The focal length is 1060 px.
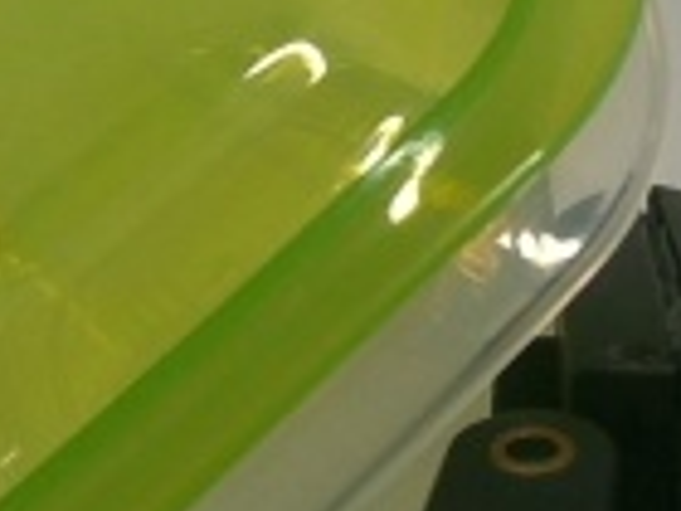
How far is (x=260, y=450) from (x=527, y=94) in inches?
2.09

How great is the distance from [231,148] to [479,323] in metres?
0.046

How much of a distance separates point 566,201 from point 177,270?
45 millimetres

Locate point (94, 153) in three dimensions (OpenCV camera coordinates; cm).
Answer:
(-3.1, -1.3, 14.5)

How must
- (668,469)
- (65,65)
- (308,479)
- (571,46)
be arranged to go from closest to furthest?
(668,469), (308,479), (571,46), (65,65)

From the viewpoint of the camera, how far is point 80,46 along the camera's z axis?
16.1cm

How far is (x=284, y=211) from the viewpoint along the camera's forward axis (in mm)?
127

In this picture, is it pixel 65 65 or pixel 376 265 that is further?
pixel 65 65

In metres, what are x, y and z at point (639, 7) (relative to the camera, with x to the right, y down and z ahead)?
(0.038, -0.032, 0.130)

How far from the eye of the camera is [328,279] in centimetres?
11.4

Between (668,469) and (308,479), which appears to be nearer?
(668,469)

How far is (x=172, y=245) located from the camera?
0.129m

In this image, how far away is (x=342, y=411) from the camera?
0.106 m

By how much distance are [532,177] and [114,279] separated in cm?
4.9

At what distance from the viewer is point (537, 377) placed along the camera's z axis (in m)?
0.085

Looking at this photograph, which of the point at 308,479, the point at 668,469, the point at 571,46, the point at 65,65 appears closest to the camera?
the point at 668,469

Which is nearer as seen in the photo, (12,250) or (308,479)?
(308,479)

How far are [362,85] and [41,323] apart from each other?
48mm

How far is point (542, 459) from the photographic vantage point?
0.231 feet

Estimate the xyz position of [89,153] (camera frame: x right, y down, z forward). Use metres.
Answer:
(-0.031, -0.013, 0.145)

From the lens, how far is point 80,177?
142 millimetres

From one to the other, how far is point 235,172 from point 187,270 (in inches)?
0.61

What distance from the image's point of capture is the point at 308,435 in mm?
105
